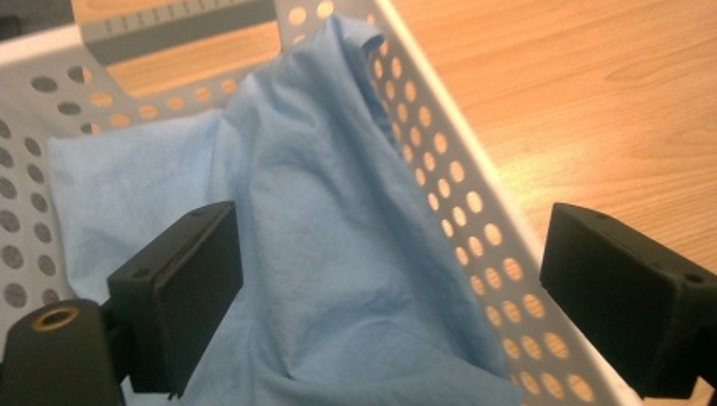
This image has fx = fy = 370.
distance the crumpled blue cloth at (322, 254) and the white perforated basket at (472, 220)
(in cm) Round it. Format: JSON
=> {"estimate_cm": 7}
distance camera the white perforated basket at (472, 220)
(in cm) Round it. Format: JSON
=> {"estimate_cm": 15}
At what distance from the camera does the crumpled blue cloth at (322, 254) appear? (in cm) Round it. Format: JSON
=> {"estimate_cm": 17}
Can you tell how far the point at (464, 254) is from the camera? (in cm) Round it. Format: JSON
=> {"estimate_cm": 16}
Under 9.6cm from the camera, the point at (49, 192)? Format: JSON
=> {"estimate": false}
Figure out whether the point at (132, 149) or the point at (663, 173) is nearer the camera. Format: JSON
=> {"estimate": "point at (132, 149)"}
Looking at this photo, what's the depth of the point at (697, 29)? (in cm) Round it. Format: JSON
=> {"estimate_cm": 27}
